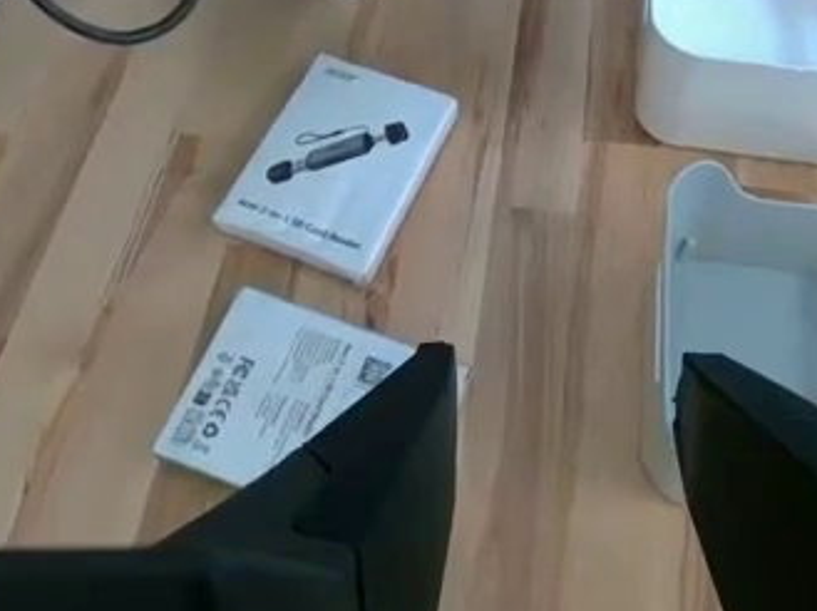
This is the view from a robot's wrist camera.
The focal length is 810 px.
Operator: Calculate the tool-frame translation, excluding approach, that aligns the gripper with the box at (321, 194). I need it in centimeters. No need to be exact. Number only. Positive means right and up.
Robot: -10, -7
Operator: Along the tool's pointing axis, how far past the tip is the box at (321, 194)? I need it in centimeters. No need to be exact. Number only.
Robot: 29
